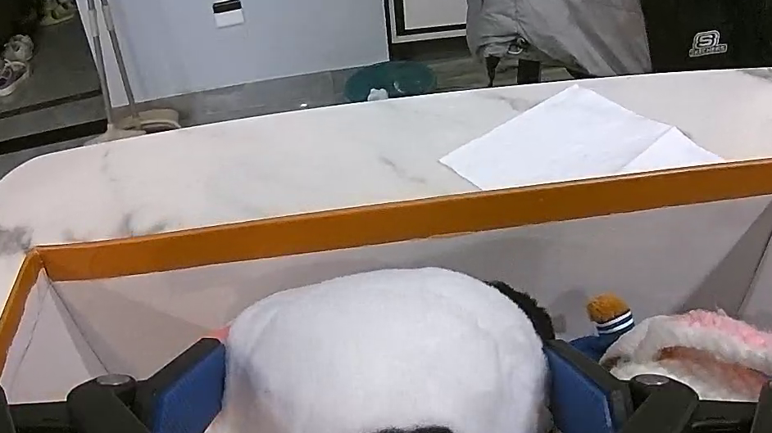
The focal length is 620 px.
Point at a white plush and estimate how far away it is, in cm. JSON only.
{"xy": [338, 360], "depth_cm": 11.9}
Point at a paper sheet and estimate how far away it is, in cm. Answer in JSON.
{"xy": [575, 135], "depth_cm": 41.3}
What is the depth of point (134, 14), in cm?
163.9
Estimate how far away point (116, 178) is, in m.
0.418
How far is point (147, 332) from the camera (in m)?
0.207
